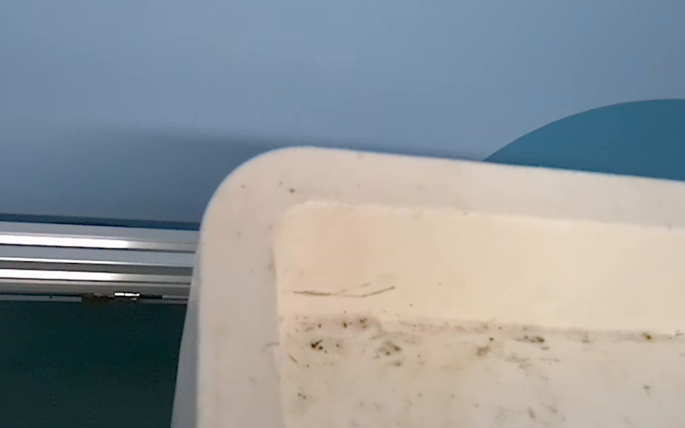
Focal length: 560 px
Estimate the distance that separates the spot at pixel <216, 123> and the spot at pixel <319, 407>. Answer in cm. 24.3cm
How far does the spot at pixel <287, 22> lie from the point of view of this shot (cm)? 31.2cm
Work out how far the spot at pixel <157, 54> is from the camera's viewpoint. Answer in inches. 12.1in
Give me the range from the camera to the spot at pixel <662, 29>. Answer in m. 0.366m
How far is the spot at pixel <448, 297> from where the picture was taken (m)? 0.157m
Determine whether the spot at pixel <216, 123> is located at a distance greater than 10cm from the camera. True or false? true
